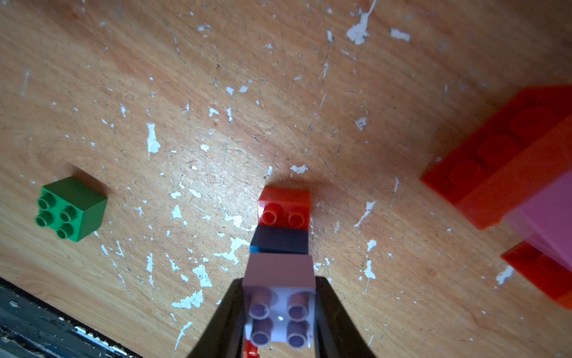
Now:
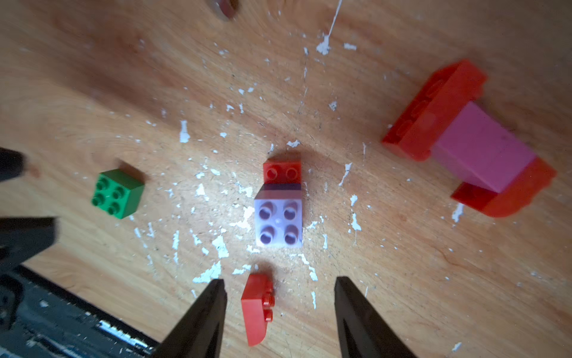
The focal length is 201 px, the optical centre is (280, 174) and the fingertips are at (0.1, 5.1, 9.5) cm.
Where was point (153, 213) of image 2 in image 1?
[120, 231]
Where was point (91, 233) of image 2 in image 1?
[50, 244]
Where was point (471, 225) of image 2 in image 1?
[518, 290]
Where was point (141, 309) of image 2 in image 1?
[116, 323]
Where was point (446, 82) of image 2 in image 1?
[559, 120]
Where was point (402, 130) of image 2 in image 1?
[461, 177]
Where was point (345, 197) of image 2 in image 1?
[361, 241]
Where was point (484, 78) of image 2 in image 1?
out of view
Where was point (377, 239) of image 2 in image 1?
[393, 291]
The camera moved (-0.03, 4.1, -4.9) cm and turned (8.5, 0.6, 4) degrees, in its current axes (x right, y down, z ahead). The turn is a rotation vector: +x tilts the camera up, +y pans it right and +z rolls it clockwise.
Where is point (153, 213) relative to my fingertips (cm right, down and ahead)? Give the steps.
Match in image 1: (120, 231)
Lens distortion: small
Corrected for the turn = (120, 231) rotated by (-8.5, -0.6, -4) degrees = (112, 278)
Shift in y = 278 - 213 = 65 px
Pixels from centre = 278 - 174 = 104 px
Depth = (focal length * move down - pixels from centre * move ahead) / shift = (201 * 4.1 - 104 * (-4.9)) / 65 = (824.1 - (-509.6)) / 65 = 1333.7 / 65 = 20.5 cm
Right of the camera: about -12.9 cm
Down from the camera: about 3.7 cm
From the fingertips = (right, down, depth) - fingertips = (-12.9, 3.7, 20.5) - (0.1, 5.1, 9.5) = (-13.0, -1.4, 11.0) cm
Would closing now pinch that exact spot? no
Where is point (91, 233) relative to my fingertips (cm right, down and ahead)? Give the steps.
Match in image 1: (50, 244)
Lens distortion: small
Corrected for the turn = (50, 244) rotated by (-8.5, -0.6, -4) degrees = (35, 299)
Shift in y = 299 - 233 = 66 px
Pixels from centre = 299 - 174 = 125 px
Depth = (focal length * move down - pixels from centre * move ahead) / shift = (201 * 4.1 - 125 * (-4.9)) / 66 = (824.1 - (-612.5)) / 66 = 1436.6 / 66 = 21.8 cm
Right of the camera: about -20.6 cm
Down from the camera: about 6.0 cm
From the fingertips = (right, down, depth) - fingertips = (-20.6, 6.0, 21.8) - (0.1, 5.1, 9.5) = (-20.7, 0.9, 12.3) cm
Would closing now pinch that exact spot? no
